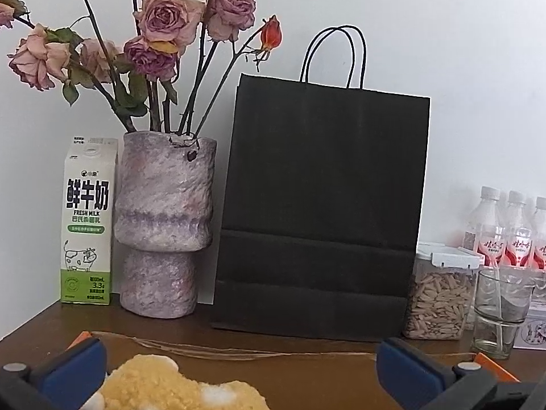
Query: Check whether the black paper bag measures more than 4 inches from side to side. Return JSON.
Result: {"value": true}
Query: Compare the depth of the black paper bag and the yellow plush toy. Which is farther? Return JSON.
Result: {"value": "black paper bag"}
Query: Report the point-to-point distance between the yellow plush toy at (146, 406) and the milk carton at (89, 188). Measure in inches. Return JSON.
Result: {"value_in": 15.7}
